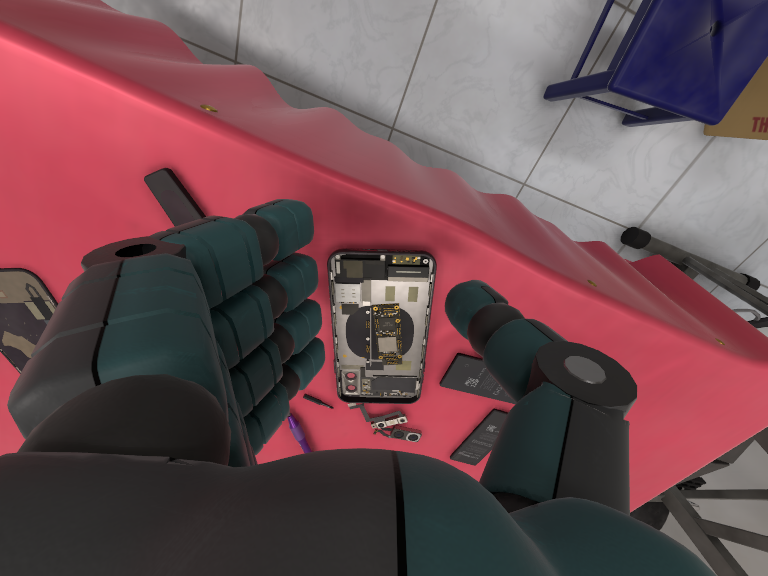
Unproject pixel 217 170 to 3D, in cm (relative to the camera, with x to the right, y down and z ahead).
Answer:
(-10.0, -7.1, 18.3)

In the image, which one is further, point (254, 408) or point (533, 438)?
point (254, 408)

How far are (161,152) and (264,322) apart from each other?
133mm

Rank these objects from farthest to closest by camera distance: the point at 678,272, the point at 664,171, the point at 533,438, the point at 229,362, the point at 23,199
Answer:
the point at 664,171
the point at 678,272
the point at 23,199
the point at 229,362
the point at 533,438

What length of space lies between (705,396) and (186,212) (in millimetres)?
457

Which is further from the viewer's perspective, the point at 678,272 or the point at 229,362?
the point at 678,272

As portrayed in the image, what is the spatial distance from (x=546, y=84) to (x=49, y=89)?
0.91 m

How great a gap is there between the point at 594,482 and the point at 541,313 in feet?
0.59

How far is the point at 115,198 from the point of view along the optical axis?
0.630ft

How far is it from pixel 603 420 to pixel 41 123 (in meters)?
0.30

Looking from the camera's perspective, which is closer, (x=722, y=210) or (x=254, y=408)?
(x=254, y=408)

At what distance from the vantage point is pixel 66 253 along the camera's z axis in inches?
8.31

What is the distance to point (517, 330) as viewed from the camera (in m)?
0.13

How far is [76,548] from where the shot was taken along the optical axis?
2.7 cm

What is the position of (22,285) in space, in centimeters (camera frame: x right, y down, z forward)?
(-26.4, -0.2, 22.2)

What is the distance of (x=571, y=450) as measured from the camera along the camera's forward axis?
0.08 m

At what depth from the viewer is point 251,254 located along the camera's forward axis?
0.11 metres

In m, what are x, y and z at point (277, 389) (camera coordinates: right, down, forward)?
(-0.054, 0.051, 0.154)

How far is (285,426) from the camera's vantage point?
307mm

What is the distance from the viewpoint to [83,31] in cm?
20.0

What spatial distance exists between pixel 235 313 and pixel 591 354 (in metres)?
0.14

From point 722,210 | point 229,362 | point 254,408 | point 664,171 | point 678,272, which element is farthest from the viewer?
point 722,210

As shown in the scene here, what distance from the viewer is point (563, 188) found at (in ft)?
2.85
